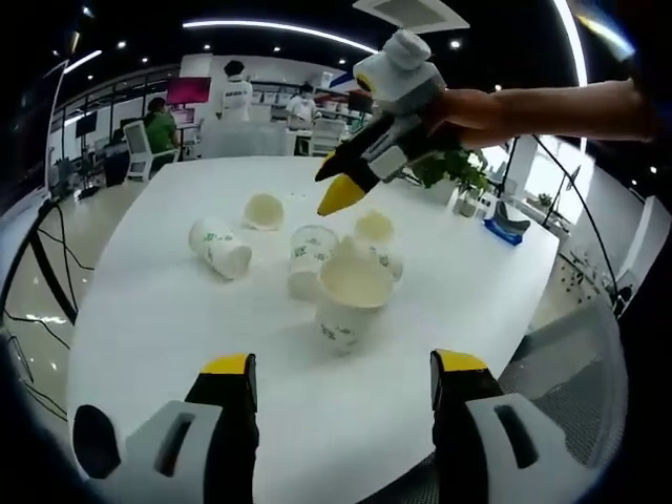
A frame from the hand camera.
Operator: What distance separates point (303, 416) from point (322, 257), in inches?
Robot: 7.4 inches
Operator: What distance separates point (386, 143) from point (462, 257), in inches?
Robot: 15.8 inches
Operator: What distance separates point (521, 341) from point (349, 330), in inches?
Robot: 13.4 inches
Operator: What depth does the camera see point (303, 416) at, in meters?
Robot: 0.166 meters
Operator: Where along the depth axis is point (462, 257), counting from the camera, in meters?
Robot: 0.483 meters
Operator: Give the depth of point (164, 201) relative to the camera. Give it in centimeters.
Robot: 45.1 centimeters
